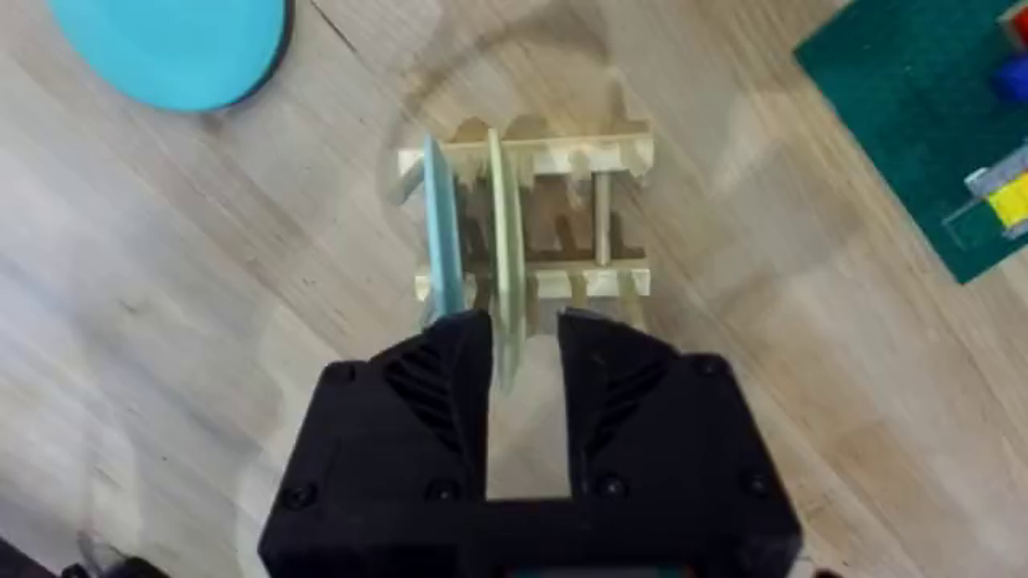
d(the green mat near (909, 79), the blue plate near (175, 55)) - 35.3 cm
